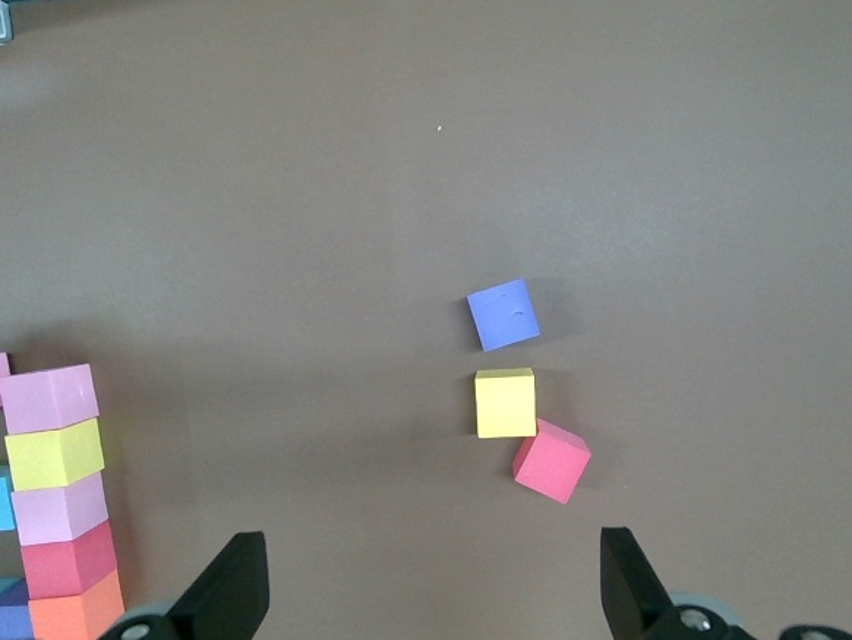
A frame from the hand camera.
The pink block at column 551, row 462 is located 17 inches from the end effector's fingertips.
For the fingertips to be even with the yellow block at column 505, row 397, the arm must advance 16 inches.
The left/right displacement of the yellow block at column 505, row 397 relative to the tool tip is 2 inches right.
